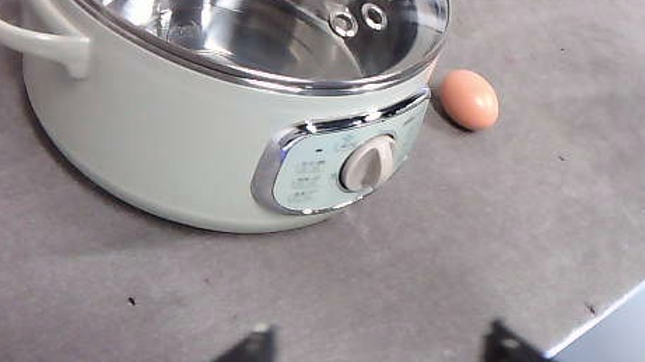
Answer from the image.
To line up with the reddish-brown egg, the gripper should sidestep right.
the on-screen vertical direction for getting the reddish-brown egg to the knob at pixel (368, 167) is down
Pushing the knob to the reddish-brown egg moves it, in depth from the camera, farther
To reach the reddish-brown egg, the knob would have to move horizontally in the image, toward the right.
